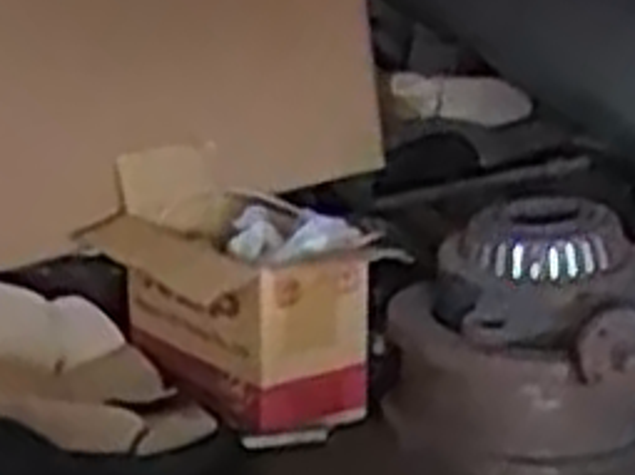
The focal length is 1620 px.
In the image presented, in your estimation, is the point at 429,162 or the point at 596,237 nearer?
the point at 596,237

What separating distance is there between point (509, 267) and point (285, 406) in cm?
20.4

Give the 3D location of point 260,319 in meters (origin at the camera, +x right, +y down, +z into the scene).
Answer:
(-0.044, 0.063, 1.239)

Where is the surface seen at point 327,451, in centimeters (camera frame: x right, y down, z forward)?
(0.8, 16.7, 126.2)

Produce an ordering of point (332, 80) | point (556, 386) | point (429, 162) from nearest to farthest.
point (556, 386), point (332, 80), point (429, 162)

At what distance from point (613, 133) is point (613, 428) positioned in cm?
63.0

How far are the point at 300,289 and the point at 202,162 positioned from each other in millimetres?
247

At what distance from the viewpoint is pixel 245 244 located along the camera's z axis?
1303 millimetres

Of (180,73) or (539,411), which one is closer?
(539,411)

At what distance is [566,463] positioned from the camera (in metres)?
1.177

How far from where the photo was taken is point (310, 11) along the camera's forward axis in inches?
57.97

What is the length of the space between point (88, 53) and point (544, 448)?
0.601 meters

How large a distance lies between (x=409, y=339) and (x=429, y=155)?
645 mm

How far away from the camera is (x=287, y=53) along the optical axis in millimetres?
1481

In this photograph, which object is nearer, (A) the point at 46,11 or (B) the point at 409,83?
(A) the point at 46,11

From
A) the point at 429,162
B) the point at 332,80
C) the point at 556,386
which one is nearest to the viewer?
the point at 556,386

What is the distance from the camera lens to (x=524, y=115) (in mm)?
1872

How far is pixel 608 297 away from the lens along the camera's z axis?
1.214 meters

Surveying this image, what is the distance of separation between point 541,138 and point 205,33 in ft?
1.657

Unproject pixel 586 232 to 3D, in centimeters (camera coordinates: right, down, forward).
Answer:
(20.4, -0.4, 122.8)

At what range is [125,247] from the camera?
134.7 centimetres

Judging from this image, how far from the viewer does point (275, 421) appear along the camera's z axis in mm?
1252

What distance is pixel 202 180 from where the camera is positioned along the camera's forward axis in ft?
4.664
